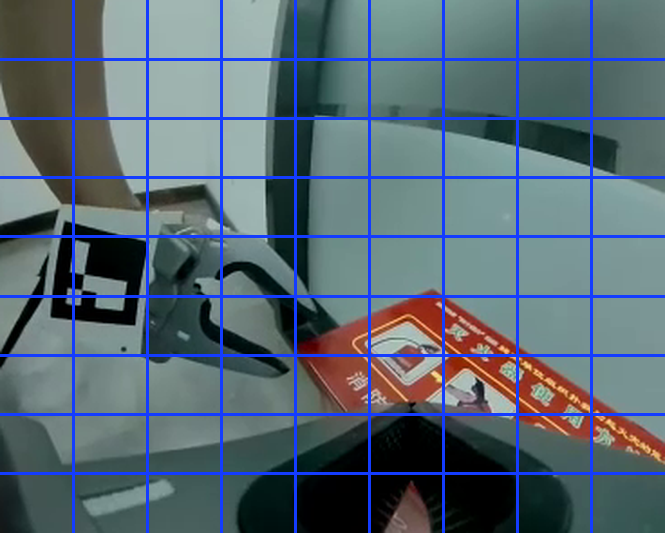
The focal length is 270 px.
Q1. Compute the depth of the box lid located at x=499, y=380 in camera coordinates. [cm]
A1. The camera is 20.3 cm from the box lid located at x=499, y=380.

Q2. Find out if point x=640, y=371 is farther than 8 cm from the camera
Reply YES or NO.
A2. YES

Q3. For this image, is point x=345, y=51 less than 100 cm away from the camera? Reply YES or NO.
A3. YES

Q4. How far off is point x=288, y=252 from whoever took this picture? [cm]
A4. It's 96.6 cm away.

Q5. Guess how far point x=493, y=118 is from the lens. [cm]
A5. Roughly 31.7 cm.

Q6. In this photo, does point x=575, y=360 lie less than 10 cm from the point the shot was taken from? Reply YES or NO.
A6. NO

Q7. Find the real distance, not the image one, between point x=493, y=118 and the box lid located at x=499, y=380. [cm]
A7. It comes to 35.3 cm.

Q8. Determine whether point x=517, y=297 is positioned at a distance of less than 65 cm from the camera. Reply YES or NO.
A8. YES

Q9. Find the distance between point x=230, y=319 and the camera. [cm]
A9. 120.2 cm from the camera.

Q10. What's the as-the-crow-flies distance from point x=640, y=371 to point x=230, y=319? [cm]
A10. roughly 130.7 cm

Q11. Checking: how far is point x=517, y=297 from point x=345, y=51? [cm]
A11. ~68.5 cm

